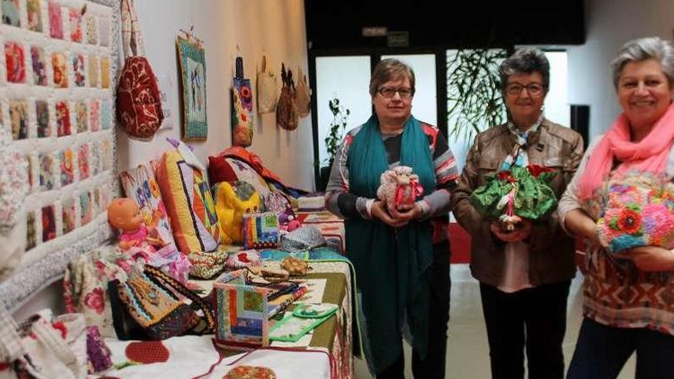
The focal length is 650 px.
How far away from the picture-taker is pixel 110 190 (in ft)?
6.55

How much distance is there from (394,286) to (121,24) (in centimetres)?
136

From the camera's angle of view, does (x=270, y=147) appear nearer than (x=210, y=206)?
No

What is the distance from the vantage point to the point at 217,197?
2952 mm

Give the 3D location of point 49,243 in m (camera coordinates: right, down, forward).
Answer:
(-0.69, 0.13, 1.57)

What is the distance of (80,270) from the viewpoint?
1629 millimetres

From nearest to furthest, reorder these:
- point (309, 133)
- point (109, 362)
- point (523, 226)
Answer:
point (109, 362) < point (523, 226) < point (309, 133)

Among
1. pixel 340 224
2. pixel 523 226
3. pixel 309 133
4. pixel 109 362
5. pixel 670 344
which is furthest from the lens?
pixel 309 133

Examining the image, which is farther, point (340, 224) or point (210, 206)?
point (340, 224)

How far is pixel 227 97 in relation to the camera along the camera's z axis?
12.3 feet

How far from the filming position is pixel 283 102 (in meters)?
5.46

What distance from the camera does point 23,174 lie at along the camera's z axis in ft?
3.41

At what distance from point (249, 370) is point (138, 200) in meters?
0.96

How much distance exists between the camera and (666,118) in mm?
1776

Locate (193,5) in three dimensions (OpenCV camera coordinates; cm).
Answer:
(-67, -86, 305)

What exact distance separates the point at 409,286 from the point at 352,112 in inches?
236

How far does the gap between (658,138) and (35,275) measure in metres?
1.61

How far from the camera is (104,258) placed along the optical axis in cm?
170

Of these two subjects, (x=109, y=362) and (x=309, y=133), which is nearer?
(x=109, y=362)

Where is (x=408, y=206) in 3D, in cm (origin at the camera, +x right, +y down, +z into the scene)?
(26, 6, 234)

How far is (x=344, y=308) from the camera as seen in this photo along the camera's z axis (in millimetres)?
2064

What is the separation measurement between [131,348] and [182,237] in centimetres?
90

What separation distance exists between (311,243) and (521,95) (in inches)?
41.6
